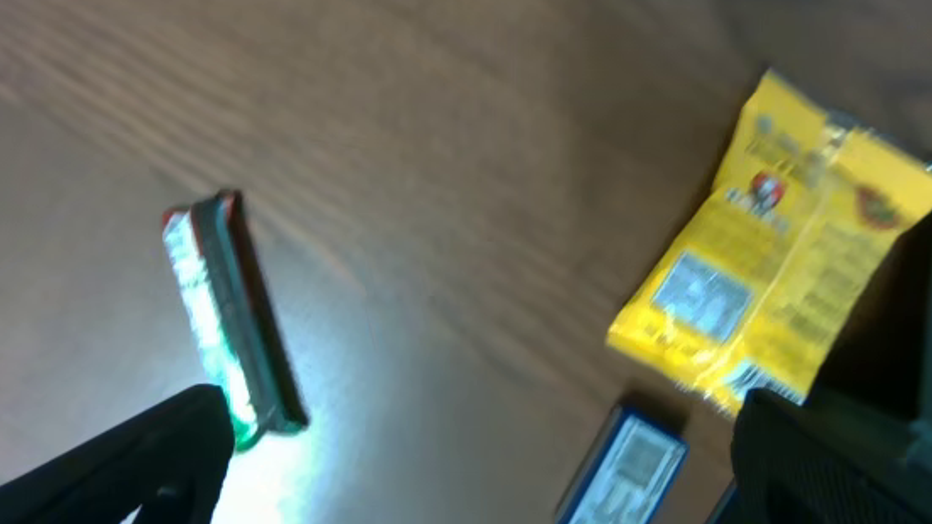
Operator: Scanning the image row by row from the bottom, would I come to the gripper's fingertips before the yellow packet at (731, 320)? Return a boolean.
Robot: True.
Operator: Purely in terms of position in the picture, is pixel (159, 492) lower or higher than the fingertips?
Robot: Lower.
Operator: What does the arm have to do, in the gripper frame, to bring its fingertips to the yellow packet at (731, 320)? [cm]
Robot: 13.1 centimetres to the right, 9.8 centimetres down, 16.1 centimetres forward.
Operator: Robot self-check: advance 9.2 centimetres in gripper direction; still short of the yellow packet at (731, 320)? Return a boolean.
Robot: True
